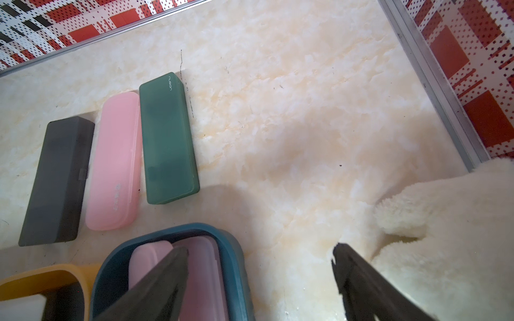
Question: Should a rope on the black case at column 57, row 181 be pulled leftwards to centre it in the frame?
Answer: no

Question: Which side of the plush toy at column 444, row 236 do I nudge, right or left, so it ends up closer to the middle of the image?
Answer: right

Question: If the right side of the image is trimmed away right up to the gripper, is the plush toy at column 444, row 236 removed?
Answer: yes

